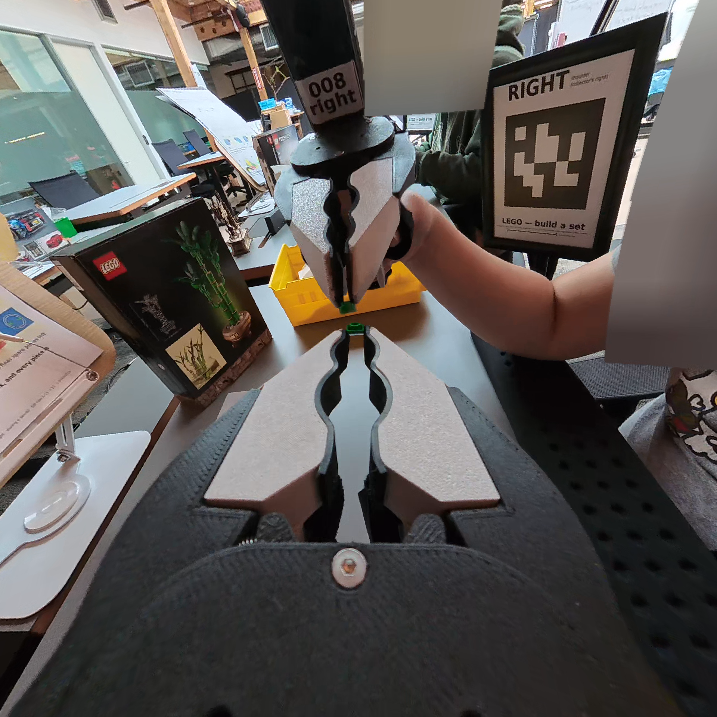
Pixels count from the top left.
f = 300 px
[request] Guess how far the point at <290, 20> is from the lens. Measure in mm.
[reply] Roughly 161 mm from the viewpoint.
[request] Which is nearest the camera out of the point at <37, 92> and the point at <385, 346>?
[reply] I'd say the point at <385, 346>.
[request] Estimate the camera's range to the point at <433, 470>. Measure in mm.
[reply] 70 mm.
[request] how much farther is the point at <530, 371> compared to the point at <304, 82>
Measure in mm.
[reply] It's 205 mm deeper.
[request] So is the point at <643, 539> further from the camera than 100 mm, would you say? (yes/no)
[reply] yes
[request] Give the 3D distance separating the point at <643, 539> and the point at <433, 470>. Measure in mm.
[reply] I get 304 mm.
